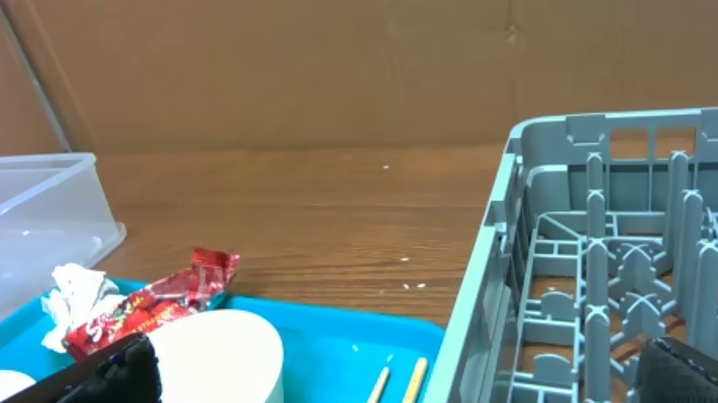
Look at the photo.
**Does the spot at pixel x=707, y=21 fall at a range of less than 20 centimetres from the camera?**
Nope.

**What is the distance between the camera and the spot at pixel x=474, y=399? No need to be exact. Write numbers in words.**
Twenty-two centimetres.

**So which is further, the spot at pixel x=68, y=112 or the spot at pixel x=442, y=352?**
The spot at pixel x=68, y=112.

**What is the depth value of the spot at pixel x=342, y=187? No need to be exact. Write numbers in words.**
Sixty-one centimetres.

